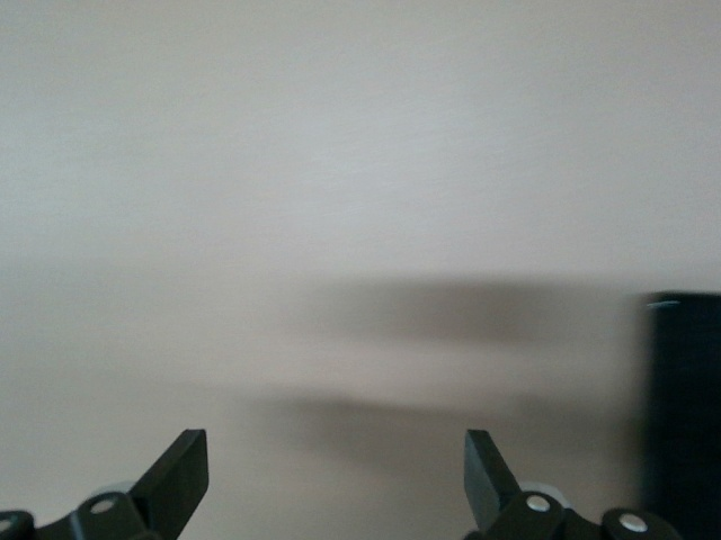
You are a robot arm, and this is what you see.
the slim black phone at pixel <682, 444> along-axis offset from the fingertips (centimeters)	3
